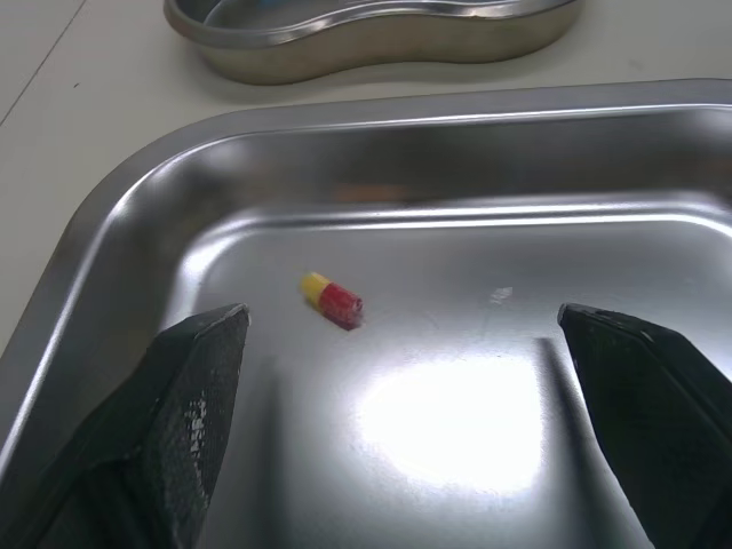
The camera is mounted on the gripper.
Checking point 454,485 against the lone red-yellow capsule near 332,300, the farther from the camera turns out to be the lone red-yellow capsule near 332,300.
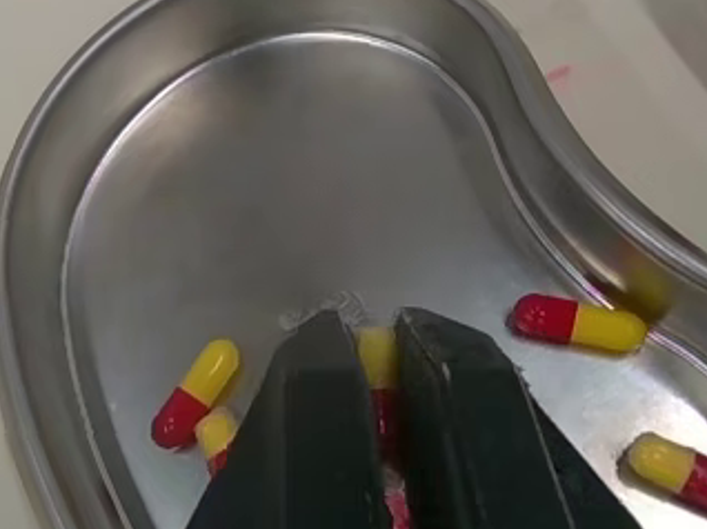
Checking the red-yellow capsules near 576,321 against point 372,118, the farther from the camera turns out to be point 372,118.
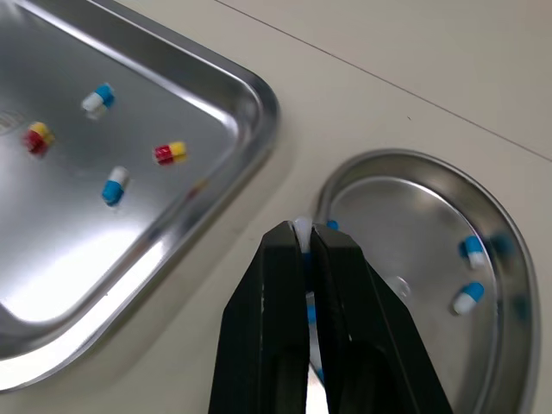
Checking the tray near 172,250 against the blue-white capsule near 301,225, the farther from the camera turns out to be the tray.
